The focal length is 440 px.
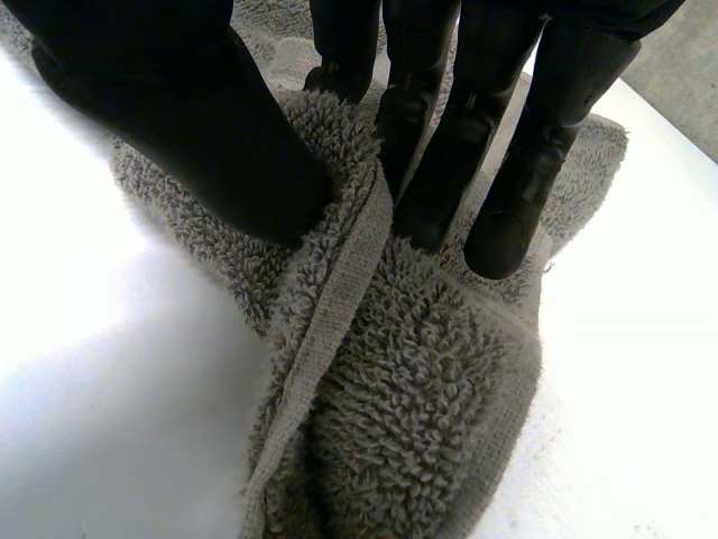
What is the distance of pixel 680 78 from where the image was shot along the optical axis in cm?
55.3

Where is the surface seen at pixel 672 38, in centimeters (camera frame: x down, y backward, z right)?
(-28.5, -54.9, 39.8)

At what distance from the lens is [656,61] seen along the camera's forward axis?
0.566 m

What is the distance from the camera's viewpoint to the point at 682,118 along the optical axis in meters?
0.561

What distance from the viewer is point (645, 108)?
0.561 m

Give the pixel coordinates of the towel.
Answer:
(381, 359)

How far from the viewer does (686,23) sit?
53.7 centimetres

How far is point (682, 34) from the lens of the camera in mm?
542

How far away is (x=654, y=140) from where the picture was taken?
19.45 inches

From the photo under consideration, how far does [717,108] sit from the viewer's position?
21.05 inches
